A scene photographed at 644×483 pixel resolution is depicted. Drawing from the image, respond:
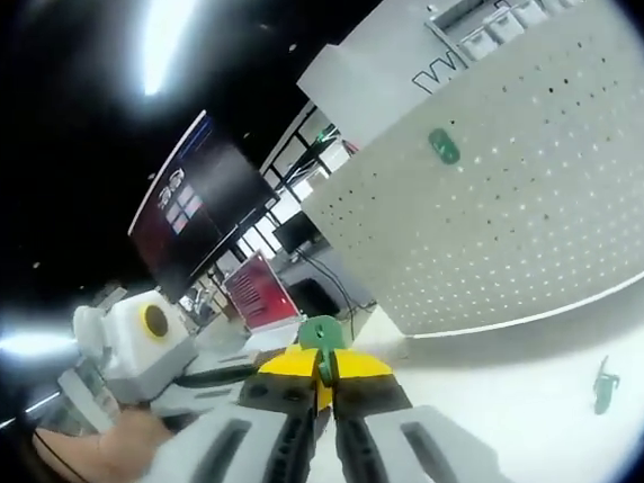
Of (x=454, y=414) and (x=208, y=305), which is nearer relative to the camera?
(x=454, y=414)

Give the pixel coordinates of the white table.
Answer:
(510, 401)

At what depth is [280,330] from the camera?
724 mm

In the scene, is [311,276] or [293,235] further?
[293,235]

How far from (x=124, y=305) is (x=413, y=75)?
286.6 centimetres

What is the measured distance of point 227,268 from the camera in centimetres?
456.3

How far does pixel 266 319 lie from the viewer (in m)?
0.788

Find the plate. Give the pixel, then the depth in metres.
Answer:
[510, 209], 0.220 metres

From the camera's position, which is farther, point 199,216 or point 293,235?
point 293,235

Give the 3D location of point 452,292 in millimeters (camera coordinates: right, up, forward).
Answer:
(211, -83, 340)

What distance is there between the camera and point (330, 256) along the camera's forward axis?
244.7cm

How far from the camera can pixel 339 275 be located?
2482 mm

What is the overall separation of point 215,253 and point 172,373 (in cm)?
58.1

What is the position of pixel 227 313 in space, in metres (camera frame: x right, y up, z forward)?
(-1.835, -1.414, 4.263)

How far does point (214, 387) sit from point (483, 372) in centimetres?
37.1

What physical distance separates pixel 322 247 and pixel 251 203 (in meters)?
2.011

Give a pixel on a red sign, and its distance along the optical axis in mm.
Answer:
(260, 288), 749 mm

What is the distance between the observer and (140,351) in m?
0.101

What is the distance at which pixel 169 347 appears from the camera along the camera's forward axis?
127 mm

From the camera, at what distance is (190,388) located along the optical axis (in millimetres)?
113
